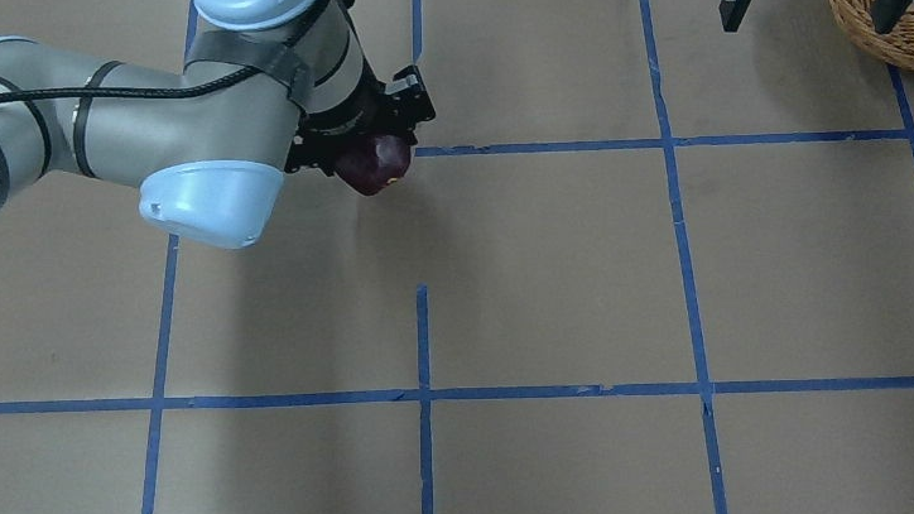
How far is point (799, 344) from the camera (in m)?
0.786
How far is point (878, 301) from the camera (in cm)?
79.9
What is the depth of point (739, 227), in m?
0.833
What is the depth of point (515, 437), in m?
0.765
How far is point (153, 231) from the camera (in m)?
0.867
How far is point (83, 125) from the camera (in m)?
0.520
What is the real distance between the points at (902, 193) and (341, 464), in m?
0.580
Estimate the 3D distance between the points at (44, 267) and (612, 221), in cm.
55.1
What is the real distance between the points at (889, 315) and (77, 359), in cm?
74.2
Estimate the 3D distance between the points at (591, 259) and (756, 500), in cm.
24.4
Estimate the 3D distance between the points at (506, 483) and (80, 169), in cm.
44.3
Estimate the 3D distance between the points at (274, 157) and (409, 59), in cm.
42.8
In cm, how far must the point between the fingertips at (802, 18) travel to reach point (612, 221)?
33.4
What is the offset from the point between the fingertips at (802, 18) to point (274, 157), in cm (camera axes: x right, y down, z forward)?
-32.3, 8.6, -1.8
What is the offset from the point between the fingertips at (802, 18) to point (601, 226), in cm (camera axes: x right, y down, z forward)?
-5.6, 14.9, 29.6
